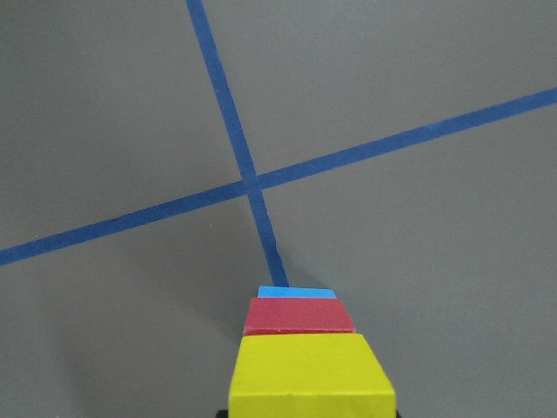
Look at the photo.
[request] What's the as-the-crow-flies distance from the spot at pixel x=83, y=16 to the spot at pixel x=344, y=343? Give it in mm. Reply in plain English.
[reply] approx 256 millimeters
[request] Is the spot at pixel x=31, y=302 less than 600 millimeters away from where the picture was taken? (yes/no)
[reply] yes
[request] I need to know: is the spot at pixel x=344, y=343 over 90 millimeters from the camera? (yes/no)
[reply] yes
